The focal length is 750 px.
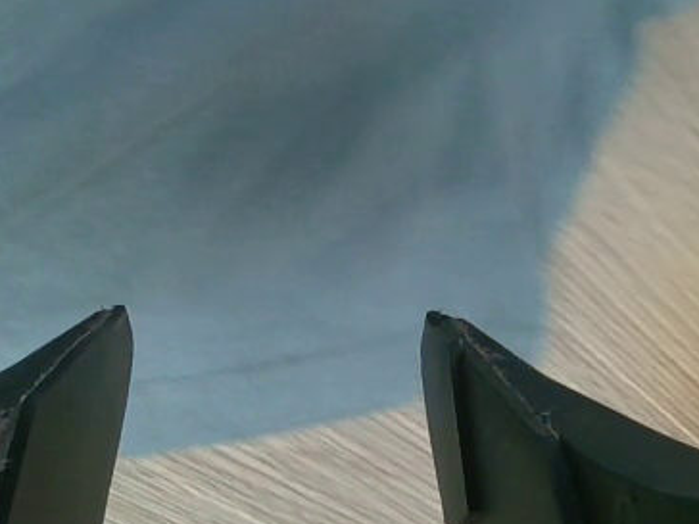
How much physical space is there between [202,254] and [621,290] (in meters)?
0.111

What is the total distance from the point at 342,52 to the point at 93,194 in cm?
6.0

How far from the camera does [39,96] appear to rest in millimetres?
145

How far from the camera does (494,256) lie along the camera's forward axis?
190 millimetres

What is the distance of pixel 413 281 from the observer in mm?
189

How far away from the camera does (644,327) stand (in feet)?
0.699

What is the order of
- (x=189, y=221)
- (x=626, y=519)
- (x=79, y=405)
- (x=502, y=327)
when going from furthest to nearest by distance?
(x=502, y=327), (x=189, y=221), (x=79, y=405), (x=626, y=519)

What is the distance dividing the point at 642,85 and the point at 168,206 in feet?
0.360

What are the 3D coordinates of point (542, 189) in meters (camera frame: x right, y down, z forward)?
(0.046, -0.017, 0.182)

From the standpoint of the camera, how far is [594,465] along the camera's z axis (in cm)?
7.7

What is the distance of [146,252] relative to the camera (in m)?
0.165

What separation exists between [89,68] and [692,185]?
14.5 centimetres

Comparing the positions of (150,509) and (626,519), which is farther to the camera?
(150,509)

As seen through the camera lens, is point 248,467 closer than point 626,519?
No

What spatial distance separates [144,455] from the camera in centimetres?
20.1

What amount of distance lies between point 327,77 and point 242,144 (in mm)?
23

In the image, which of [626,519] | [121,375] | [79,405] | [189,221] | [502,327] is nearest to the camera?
[626,519]

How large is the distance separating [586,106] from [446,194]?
3.7 cm

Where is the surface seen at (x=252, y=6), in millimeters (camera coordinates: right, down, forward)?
(-19, -50, 145)

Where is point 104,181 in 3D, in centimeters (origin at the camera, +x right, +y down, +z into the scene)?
(-5.2, -1.7, 15.5)

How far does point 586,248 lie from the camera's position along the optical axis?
19.5 centimetres

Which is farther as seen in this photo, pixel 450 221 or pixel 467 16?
pixel 450 221

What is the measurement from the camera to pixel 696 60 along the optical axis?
17.3 centimetres
